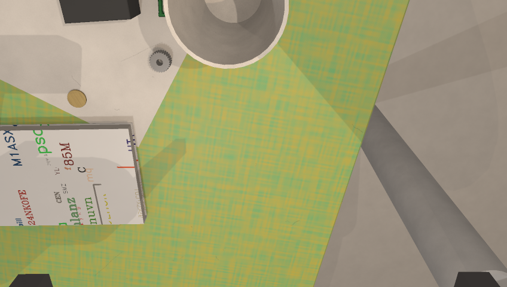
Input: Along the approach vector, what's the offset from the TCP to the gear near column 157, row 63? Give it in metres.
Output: 0.323 metres
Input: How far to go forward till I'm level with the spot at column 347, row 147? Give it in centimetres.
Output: 33.1 centimetres
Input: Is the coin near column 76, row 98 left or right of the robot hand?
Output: left
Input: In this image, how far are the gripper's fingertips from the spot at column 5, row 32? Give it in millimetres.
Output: 414 millimetres
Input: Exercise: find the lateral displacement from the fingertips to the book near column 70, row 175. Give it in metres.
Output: 0.206 metres left
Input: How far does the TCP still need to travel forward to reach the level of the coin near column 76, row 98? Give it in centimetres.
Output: 32.9 centimetres
